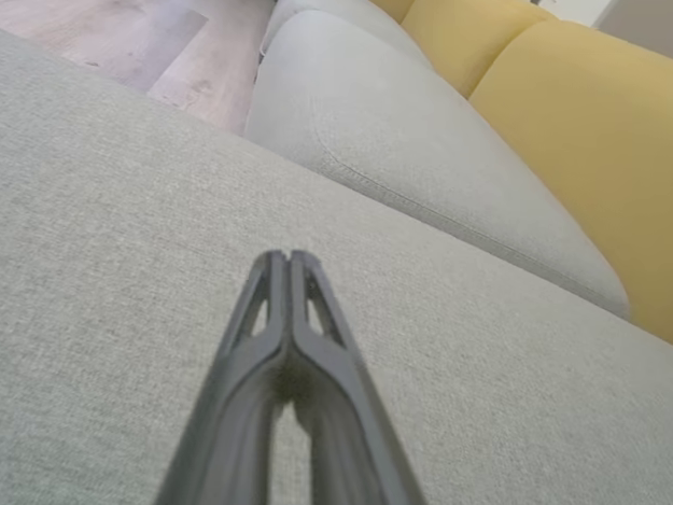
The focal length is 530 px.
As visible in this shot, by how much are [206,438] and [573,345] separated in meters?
0.40

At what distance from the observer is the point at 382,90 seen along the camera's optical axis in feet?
2.96

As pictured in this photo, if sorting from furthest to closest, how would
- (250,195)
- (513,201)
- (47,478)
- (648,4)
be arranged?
(648,4)
(513,201)
(250,195)
(47,478)

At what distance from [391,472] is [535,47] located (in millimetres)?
1612

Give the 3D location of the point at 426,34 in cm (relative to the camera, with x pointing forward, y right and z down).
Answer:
(220.9, 37.6, -91.5)

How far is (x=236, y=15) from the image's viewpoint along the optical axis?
2.44 metres

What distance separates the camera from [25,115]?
0.27 metres

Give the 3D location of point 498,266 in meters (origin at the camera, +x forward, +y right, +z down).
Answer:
(0.478, 0.140, 0.012)

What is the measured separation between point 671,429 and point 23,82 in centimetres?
48.4

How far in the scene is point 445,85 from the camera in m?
1.41

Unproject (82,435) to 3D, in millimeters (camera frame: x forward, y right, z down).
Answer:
(161, -80, 58)

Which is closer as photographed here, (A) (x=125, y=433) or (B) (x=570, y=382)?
(A) (x=125, y=433)

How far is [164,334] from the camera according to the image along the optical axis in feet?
0.68

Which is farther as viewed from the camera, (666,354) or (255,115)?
(255,115)

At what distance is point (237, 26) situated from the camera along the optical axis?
2.30 m

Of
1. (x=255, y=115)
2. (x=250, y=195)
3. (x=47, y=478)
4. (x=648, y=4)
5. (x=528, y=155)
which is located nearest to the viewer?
(x=47, y=478)

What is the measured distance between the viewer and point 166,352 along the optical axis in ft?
0.66

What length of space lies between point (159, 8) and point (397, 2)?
123.1 cm

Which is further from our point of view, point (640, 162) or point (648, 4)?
point (648, 4)

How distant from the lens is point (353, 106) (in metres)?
0.76

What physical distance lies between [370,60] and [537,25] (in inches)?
29.21

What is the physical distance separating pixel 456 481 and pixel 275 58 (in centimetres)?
112.8

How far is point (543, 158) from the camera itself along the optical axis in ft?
3.98
